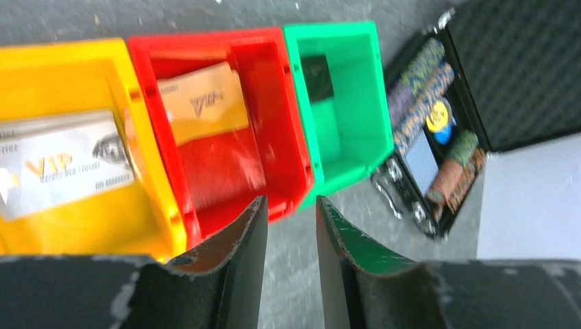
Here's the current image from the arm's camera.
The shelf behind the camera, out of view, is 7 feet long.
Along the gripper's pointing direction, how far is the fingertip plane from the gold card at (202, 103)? 14.4 cm.
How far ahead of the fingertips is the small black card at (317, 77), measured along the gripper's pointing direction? 22.3 cm.
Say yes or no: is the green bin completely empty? No, it isn't
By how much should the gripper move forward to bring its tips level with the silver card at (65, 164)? 6.2 cm.
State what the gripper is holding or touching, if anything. Nothing
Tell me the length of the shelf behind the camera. The shelf behind the camera is 7 feet long.
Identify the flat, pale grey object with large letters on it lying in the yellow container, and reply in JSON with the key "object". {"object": "card"}
